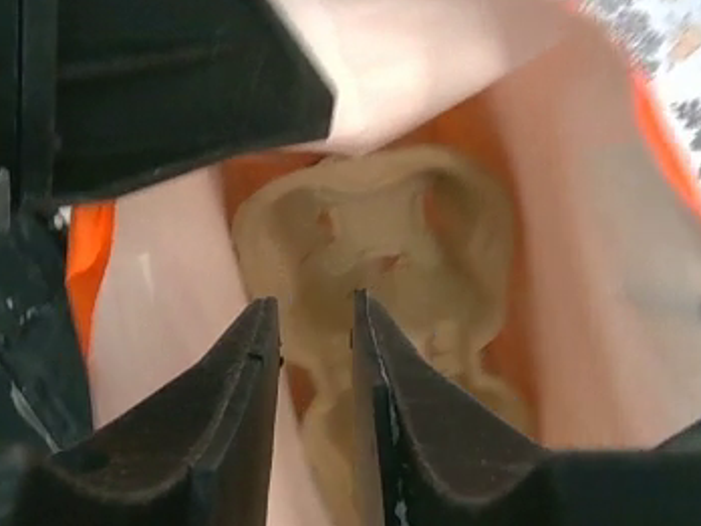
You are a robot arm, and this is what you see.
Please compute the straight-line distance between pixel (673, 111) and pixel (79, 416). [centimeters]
~35.4 cm
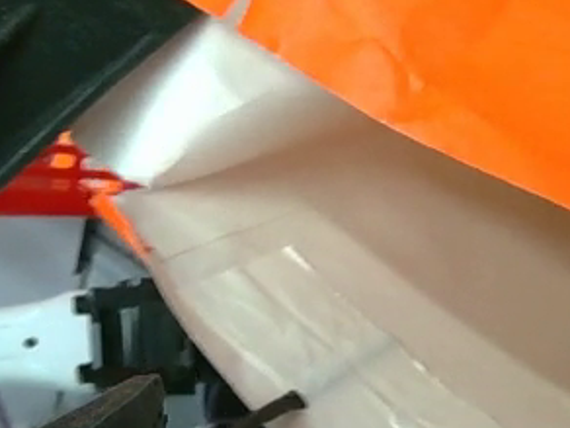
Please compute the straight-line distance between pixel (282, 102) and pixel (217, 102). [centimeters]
~1.6 cm
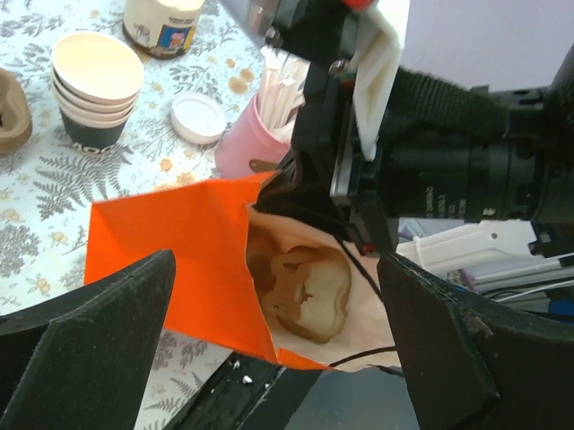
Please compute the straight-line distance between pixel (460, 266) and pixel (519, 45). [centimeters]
~35.1 cm
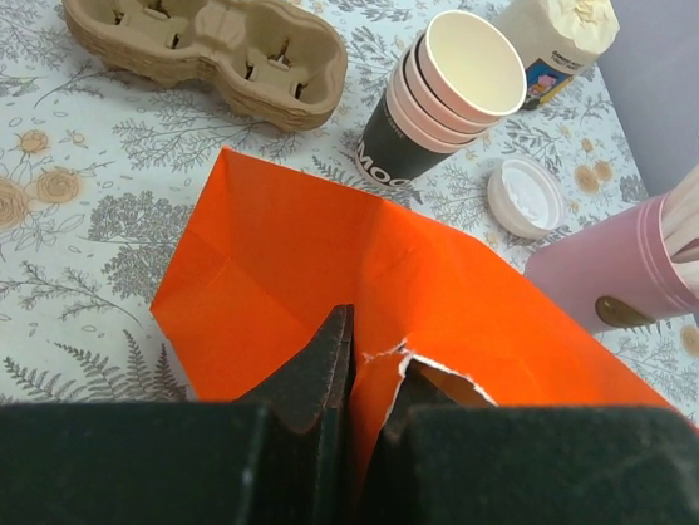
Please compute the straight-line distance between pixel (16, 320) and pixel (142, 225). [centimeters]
~10.6 cm
